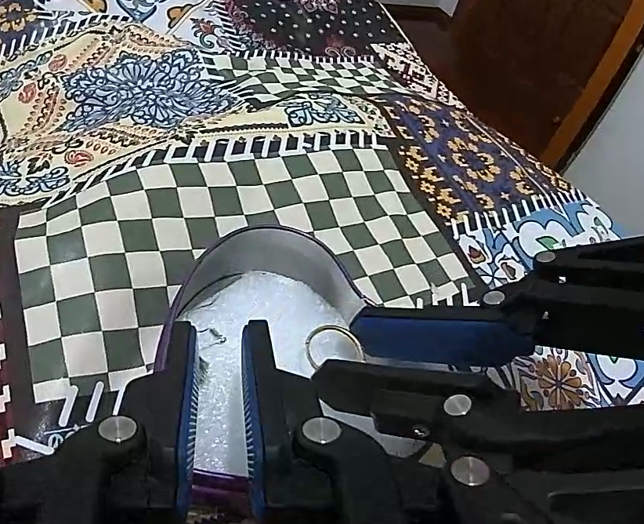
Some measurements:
[request] Please tell me whether pixel (416, 293) or pixel (9, 158) is farther from the camera.
Options: pixel (9, 158) | pixel (416, 293)
[reply] pixel (9, 158)
[request] Depth of pixel (604, 194) from the viewer?
Options: 1120 millimetres | 1658 millimetres | 3635 millimetres | 2455 millimetres
[reply] 1120 millimetres
[request] depth check: pixel (229, 287) vs pixel (202, 17), which is farther
Options: pixel (202, 17) | pixel (229, 287)
[reply] pixel (202, 17)
[request] Which is the more faraway one, pixel (258, 334) or pixel (149, 165)?
Options: pixel (258, 334) | pixel (149, 165)
[reply] pixel (149, 165)
